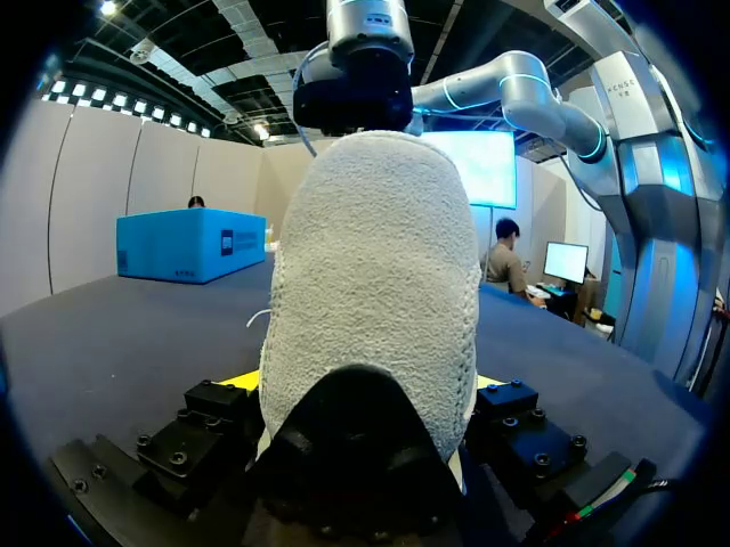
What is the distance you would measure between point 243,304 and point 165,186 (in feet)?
7.24

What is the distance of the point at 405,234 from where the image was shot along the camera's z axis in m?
0.07

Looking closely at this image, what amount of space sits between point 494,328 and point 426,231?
0.26 metres

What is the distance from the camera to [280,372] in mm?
63

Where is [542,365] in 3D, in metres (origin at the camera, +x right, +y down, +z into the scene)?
(0.171, 0.082, 0.172)

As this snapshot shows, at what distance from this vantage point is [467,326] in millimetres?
63

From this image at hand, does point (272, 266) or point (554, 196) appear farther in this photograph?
point (554, 196)

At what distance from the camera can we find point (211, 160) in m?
1.96

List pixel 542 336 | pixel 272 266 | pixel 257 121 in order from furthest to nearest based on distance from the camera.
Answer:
1. pixel 257 121
2. pixel 272 266
3. pixel 542 336

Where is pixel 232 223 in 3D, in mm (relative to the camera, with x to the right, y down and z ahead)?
(-294, -125, 476)

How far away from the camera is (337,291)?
0.210 feet

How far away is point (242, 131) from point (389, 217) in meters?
6.20

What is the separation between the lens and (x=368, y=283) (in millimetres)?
63

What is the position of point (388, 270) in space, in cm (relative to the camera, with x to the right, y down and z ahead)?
(0.7, -0.2, 6.4)

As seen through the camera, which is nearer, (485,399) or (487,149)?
(485,399)

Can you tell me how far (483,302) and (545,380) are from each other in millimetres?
263

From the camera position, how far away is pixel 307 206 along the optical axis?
7.1 cm

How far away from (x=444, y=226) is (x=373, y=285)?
0.03m

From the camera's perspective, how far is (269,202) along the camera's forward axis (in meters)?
2.54

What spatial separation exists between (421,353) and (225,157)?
2.88 m

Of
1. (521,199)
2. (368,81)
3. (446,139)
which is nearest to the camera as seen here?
(368,81)

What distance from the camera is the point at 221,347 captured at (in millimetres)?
180
